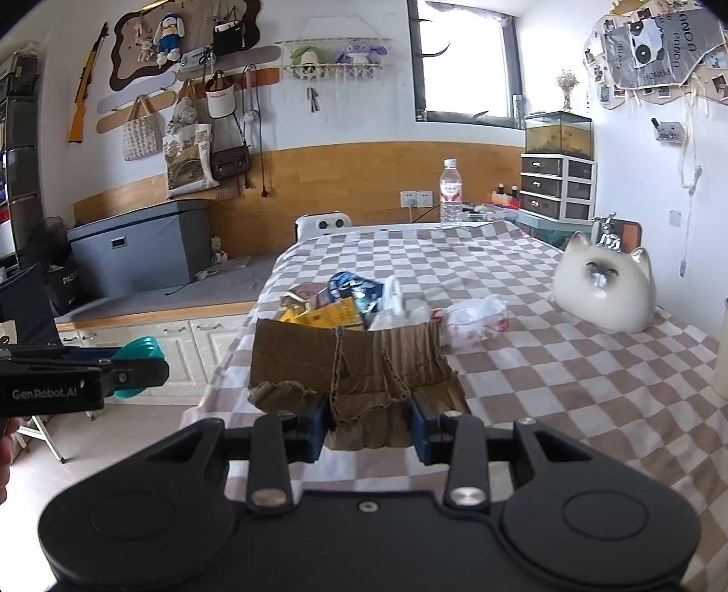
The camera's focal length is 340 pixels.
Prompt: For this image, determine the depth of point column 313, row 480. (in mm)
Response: approx. 216mm

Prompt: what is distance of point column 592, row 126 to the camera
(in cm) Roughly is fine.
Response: approx. 106cm

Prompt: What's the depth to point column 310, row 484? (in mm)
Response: approx. 213mm

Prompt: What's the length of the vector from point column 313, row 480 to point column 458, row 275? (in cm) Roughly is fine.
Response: approx. 48cm

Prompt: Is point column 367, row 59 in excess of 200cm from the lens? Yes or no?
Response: no

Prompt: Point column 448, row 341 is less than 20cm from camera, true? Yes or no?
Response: no

